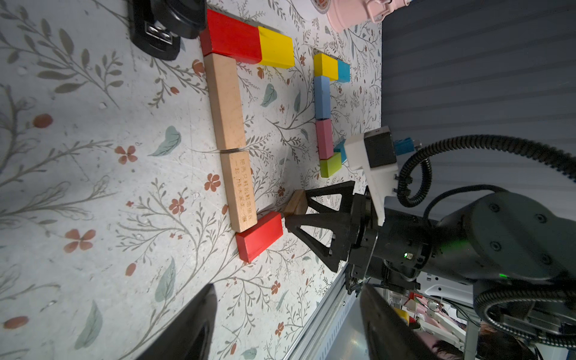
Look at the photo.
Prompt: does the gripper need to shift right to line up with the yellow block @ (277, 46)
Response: No

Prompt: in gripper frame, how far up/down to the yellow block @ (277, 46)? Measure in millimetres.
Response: Up 110 mm

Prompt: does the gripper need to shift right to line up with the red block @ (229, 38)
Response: No

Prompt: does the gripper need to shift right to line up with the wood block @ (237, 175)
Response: No

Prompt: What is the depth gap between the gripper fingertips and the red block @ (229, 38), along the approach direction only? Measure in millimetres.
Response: 147 mm

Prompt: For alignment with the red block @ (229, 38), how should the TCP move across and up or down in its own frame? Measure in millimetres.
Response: Left 51 mm and up 112 mm

